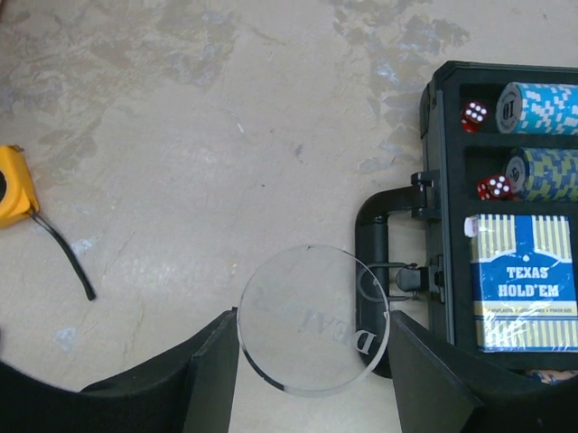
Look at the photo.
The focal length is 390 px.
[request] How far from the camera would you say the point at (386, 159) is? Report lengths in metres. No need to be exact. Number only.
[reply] 0.33
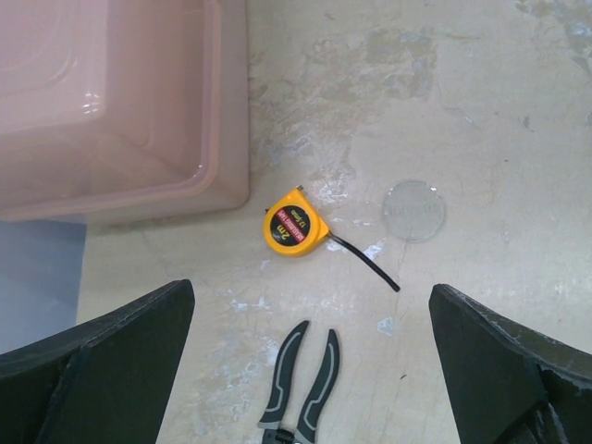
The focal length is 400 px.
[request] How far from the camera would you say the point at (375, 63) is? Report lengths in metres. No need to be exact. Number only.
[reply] 0.42
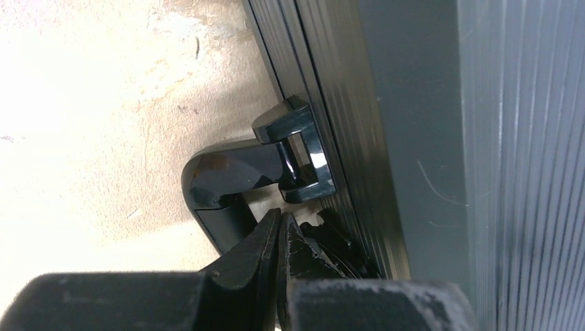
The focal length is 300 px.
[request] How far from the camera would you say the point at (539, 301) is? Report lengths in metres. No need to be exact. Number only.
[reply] 0.10
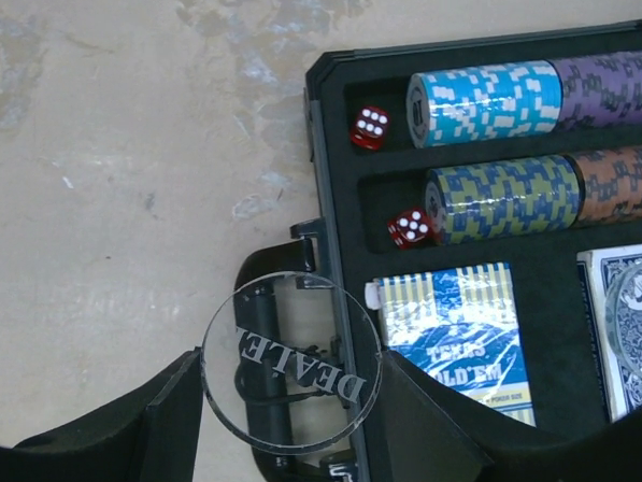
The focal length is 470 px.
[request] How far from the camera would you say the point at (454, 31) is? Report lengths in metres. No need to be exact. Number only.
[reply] 0.31
